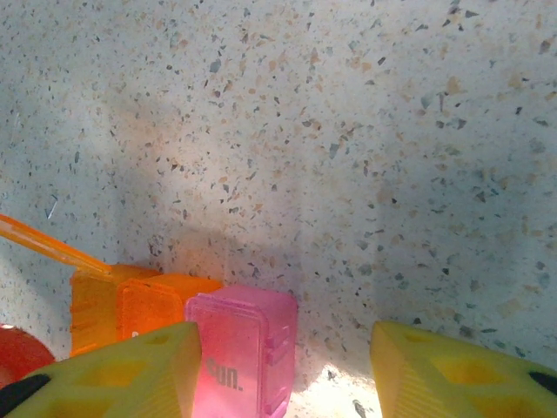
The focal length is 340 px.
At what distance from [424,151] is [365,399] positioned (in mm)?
72

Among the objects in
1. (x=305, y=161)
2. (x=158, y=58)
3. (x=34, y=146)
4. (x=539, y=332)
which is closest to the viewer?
(x=539, y=332)

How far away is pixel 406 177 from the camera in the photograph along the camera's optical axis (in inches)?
3.60

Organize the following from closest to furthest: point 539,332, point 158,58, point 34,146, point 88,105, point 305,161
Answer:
1. point 539,332
2. point 305,161
3. point 158,58
4. point 88,105
5. point 34,146

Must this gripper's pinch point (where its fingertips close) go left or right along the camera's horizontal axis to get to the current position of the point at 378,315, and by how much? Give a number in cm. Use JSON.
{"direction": "right", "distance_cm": 2.6}

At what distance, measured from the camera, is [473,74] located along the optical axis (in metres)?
0.083

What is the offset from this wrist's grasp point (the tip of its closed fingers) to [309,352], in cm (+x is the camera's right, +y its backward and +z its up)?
(0.8, -1.2, -0.9)

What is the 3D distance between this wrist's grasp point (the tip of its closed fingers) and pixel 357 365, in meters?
0.024

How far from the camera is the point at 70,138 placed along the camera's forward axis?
16.0cm

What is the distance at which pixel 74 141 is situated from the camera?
159mm

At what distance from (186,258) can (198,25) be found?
0.085m

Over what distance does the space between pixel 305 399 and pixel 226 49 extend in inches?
4.67

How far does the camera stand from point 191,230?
0.415 feet

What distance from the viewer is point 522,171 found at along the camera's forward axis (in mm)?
79

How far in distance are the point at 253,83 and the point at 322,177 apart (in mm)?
40

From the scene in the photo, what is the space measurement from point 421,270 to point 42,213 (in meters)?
0.180

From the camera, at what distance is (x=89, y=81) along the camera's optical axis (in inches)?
6.01

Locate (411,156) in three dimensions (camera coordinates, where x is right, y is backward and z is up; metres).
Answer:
(0.035, -0.091, 0.015)

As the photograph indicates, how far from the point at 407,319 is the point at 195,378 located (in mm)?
59

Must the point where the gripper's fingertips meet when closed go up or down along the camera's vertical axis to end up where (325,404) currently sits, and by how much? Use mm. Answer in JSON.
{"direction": "down", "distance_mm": 24}

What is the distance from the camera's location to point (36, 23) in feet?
0.562

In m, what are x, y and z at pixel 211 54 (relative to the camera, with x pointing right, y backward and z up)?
(-0.024, -0.121, 0.056)

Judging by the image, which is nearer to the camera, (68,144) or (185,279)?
(185,279)

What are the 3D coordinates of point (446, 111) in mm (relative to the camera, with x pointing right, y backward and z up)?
(43, -86, 26)

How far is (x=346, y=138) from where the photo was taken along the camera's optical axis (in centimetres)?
9.9

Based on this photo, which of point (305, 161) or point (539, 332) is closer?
point (539, 332)

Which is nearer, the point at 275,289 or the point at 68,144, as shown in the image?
the point at 275,289
